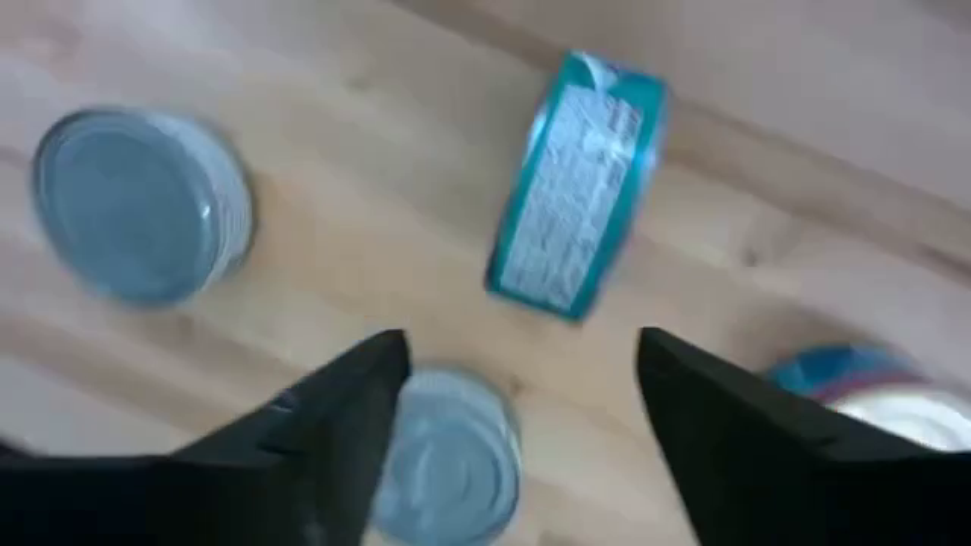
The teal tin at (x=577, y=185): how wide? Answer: ~3.1cm
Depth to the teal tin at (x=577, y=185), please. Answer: ~12.5cm
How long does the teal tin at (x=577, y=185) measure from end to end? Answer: ~6.9cm
